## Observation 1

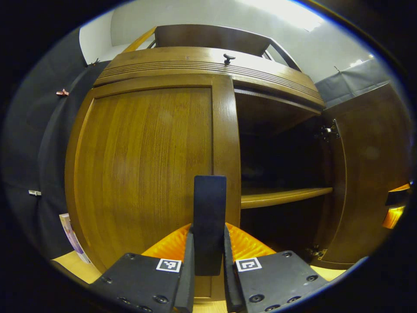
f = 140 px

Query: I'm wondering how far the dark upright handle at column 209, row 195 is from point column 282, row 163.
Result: 0.426 m
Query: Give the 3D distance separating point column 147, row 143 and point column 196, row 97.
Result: 0.103 m
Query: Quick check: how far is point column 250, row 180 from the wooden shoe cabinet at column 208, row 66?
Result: 0.494 m
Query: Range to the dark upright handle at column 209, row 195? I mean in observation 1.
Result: 0.130 m
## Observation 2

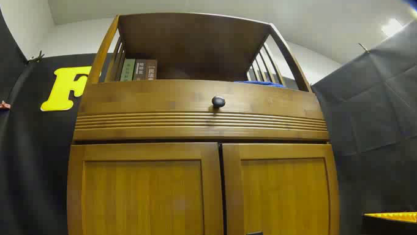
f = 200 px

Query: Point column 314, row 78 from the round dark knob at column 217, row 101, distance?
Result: 1.993 m
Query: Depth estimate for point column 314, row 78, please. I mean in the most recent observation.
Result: 1.930 m
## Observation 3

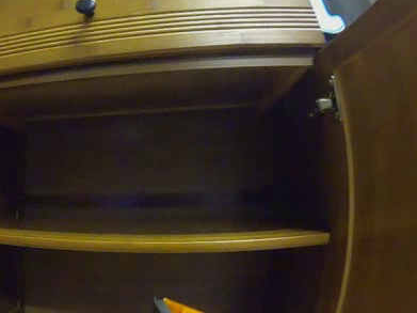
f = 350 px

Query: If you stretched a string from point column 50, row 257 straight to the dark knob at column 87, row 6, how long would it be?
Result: 0.571 m
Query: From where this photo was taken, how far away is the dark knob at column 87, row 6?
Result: 0.354 m
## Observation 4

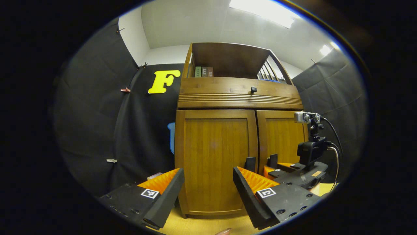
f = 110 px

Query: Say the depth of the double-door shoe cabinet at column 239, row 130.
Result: 0.336 m
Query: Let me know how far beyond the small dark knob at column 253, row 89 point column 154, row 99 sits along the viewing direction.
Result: 0.447 m
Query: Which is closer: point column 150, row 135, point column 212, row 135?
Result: Point column 212, row 135
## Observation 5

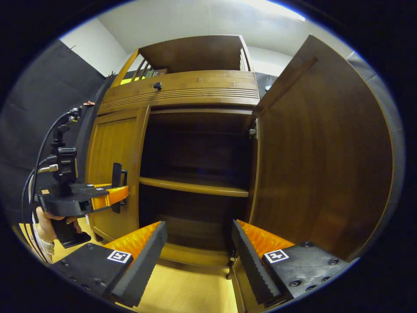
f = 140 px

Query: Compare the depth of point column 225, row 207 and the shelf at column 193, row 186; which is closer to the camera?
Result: The shelf at column 193, row 186
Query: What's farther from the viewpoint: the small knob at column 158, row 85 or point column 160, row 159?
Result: Point column 160, row 159
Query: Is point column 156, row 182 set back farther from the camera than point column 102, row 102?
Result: No
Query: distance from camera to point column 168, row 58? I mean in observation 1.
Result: 0.215 m
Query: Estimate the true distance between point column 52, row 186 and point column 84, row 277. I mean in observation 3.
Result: 0.232 m
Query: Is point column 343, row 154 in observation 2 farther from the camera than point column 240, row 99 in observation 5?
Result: Yes
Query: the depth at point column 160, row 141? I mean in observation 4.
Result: 0.723 m
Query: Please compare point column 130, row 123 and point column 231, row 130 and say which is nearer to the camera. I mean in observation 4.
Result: Point column 231, row 130
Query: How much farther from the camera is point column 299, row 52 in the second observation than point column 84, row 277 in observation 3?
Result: 1.470 m
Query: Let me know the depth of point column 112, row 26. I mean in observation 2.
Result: 0.554 m
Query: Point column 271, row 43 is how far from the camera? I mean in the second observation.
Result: 1.877 m
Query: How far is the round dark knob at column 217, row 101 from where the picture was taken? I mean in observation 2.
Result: 0.387 m
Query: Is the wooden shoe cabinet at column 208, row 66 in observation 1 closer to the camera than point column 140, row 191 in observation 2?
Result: Yes
